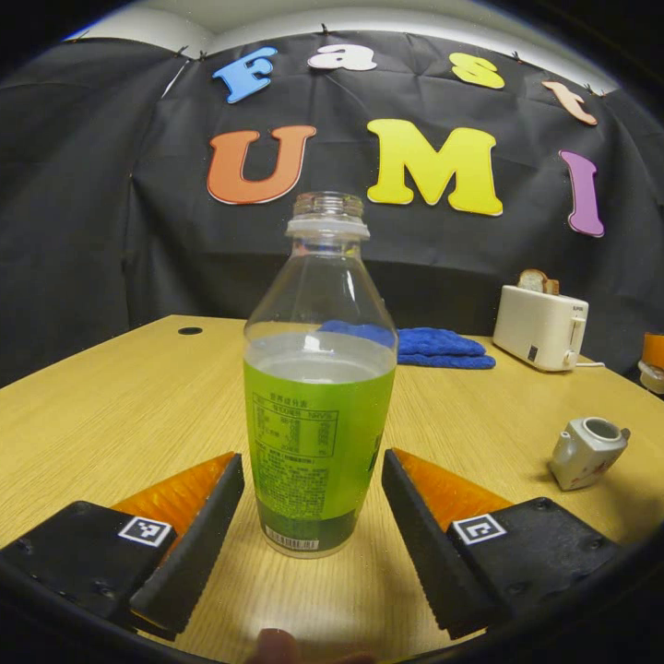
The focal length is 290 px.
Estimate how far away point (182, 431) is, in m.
0.248
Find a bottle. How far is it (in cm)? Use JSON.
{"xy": [321, 330], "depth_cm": 9.7}
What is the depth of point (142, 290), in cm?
73.7
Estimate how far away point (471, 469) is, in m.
0.201
